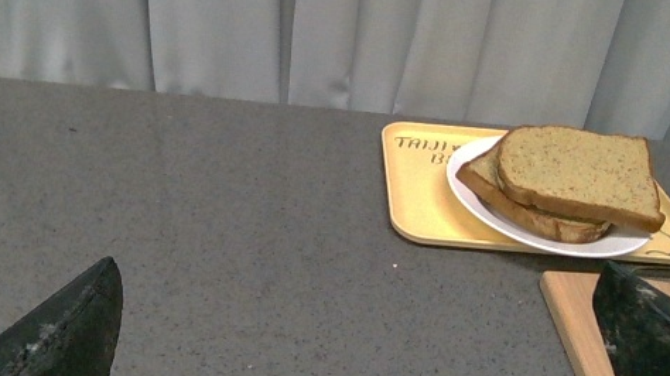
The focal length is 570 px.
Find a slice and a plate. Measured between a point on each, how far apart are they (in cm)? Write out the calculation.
Slice: pixel (561, 170), depth ≈ 53.5 cm
Plate: pixel (621, 241), depth ≈ 51.6 cm
Offset across the image ≈ 8.0 cm
Depth offset = 53.5 - 51.6 = 1.9 cm
Distance = √(offset across the image² + depth offset²) = √(8.0² + 1.9²) = 8.2 cm
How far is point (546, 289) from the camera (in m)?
0.484
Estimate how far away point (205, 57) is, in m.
0.744
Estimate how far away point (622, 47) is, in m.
0.710
